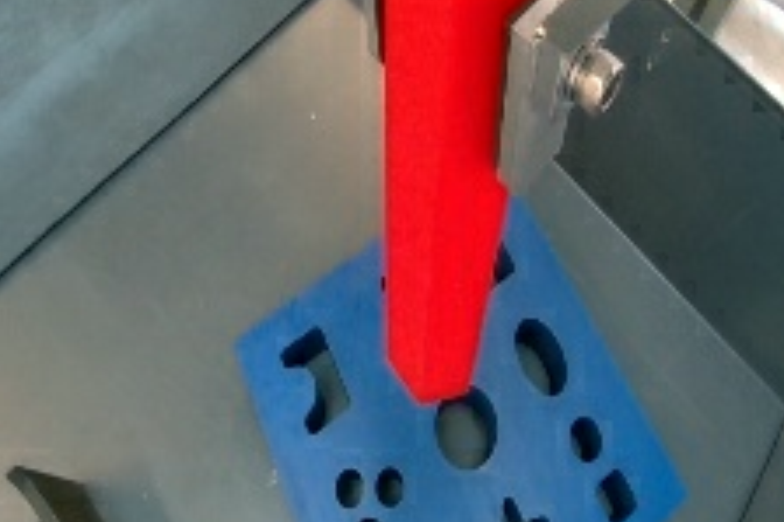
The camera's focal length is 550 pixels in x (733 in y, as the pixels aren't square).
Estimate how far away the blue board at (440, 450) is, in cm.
36.5
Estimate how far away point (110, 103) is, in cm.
46.7
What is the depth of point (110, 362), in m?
0.42
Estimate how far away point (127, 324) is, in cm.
43.5
